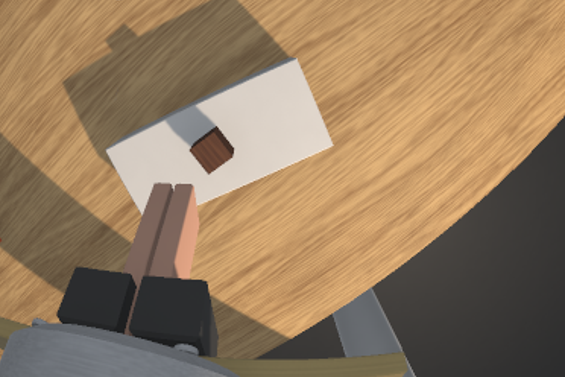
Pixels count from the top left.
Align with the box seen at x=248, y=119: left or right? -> right
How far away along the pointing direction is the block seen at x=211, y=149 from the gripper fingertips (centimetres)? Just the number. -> 9.2
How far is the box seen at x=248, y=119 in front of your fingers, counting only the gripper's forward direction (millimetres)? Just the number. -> 118
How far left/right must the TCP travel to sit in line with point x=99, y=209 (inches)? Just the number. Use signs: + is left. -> 4.9
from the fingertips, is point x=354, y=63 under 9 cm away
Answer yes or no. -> no
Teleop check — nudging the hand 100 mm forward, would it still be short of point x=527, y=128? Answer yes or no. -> yes
